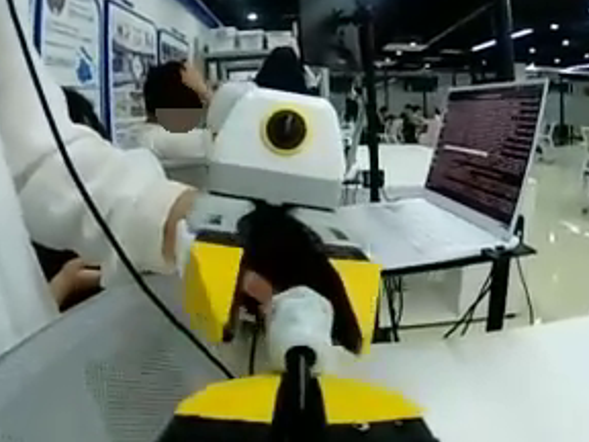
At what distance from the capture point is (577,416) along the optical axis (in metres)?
0.394

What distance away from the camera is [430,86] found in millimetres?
4520

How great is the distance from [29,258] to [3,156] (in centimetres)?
7.6

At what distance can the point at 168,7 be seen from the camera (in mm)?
3537

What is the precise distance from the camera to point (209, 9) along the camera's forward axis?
14.408ft

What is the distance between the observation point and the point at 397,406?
0.092 meters

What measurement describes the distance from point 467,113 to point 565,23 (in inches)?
212.04

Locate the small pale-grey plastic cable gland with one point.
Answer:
(299, 320)

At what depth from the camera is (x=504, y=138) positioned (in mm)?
627

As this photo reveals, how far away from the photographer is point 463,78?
4.529 metres

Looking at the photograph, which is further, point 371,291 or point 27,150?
point 27,150

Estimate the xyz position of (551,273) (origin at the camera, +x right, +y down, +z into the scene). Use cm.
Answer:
(169.6, 37.6, 249.7)

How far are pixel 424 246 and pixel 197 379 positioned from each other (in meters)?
0.398

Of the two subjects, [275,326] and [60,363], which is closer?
[275,326]

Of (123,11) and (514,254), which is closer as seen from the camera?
(514,254)

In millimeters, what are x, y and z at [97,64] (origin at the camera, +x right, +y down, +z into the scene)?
(-1248, -959, 2381)

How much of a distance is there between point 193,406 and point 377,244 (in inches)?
22.94

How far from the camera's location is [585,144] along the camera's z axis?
3.654 m
